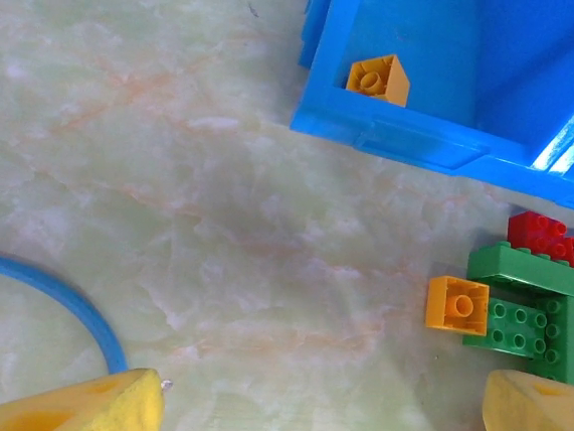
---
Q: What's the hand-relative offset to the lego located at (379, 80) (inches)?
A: right 1.3 inches / up 1.6 inches / forward 7.9 inches
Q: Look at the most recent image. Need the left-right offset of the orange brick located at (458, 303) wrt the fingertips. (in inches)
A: right 3.3 inches
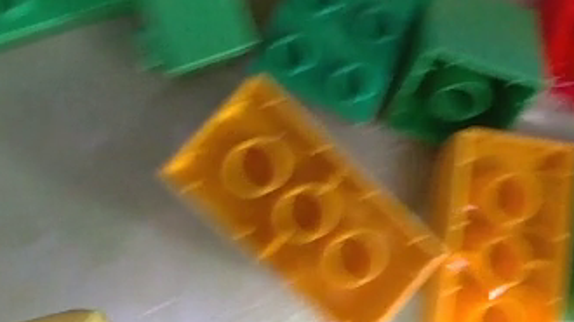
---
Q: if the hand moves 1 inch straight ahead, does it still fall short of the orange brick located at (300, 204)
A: yes
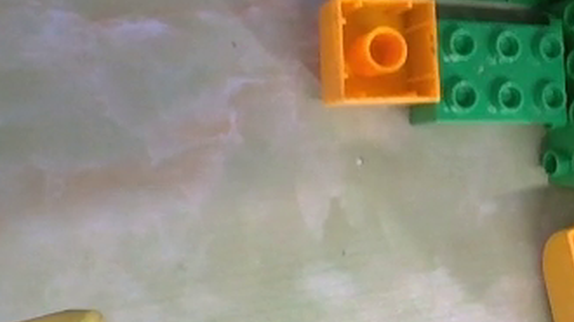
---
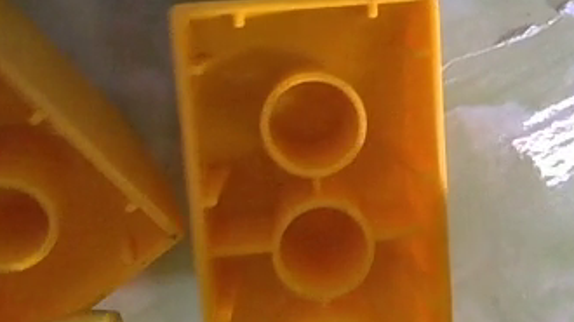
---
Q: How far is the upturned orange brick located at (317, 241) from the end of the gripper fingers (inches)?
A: 0.5 inches
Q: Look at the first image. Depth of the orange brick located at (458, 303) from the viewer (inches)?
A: 9.7 inches
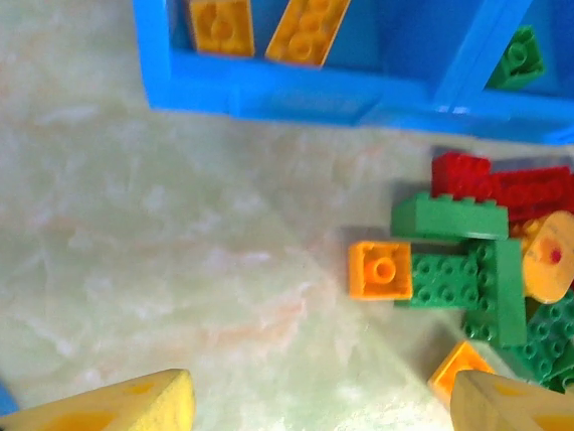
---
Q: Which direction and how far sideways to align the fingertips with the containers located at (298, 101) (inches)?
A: left 0.5 inches
